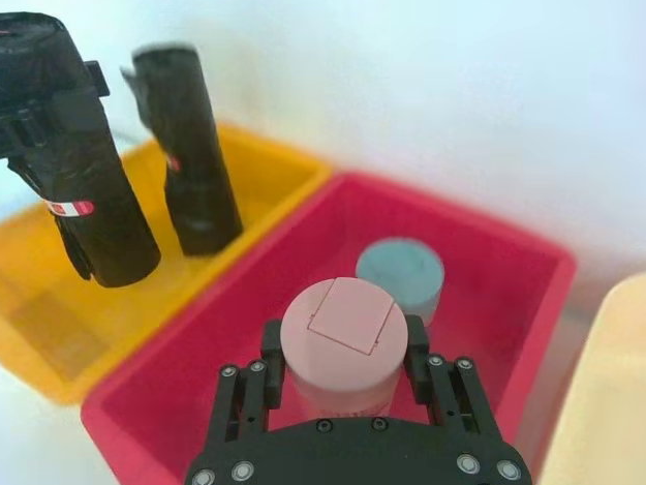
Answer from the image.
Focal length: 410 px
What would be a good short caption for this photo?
A gripper holding a pink-topped object beside colourful bins.

Compute the depth of the grey-blue-lidded container seen at (400, 270) in camera coordinates. Roughly is fine.
Roughly 230 millimetres from the viewpoint.

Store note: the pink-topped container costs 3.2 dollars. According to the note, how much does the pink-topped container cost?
3.2 dollars

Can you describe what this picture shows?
A black gripper holds a round pink-topped object over a red bin with a grey-blue-topped one in it, next to a yellow bin with two black rolls and part of a cream-coloured item at the right edge.

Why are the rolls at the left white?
They aren't white; they're black.

The garbage bag seen at (97, 223) or the pink-lidded container seen at (344, 364): which one is nearer the camera?
That's the pink-lidded container.

